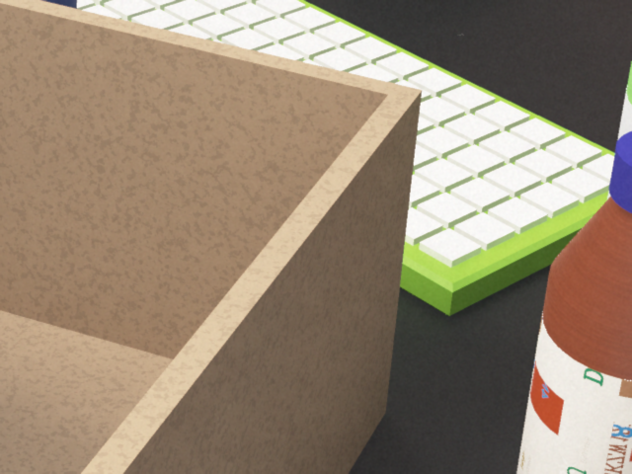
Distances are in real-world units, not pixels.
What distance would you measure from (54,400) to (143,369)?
3.4cm

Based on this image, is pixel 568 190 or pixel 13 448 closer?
pixel 13 448

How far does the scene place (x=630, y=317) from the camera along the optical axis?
1.711 feet

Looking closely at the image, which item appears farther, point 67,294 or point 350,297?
point 67,294

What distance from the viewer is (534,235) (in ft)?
2.385

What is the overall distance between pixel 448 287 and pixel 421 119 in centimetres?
12.0

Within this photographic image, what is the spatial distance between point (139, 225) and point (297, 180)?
62 millimetres

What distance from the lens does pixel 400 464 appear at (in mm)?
625

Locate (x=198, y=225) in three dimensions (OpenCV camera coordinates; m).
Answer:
(-0.038, -0.004, 0.630)

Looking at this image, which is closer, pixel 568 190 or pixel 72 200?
pixel 72 200

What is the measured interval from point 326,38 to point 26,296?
0.780 ft

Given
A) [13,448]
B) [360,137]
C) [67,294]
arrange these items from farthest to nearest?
[67,294], [13,448], [360,137]

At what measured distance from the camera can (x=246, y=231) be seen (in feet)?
2.049

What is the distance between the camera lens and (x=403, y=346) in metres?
0.683

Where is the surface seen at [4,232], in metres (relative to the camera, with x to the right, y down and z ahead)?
(-0.106, -0.002, 0.661)

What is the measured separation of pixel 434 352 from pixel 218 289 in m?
0.087

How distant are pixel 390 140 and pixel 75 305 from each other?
0.152m

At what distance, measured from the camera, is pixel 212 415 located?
469mm

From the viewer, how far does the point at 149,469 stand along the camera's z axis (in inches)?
17.10

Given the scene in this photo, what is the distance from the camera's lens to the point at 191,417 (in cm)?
45.3

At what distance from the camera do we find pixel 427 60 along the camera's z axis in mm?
881

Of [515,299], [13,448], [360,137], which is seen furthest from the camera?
[515,299]

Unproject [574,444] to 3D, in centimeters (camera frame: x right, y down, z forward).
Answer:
(7.2, 5.8, 54.6)
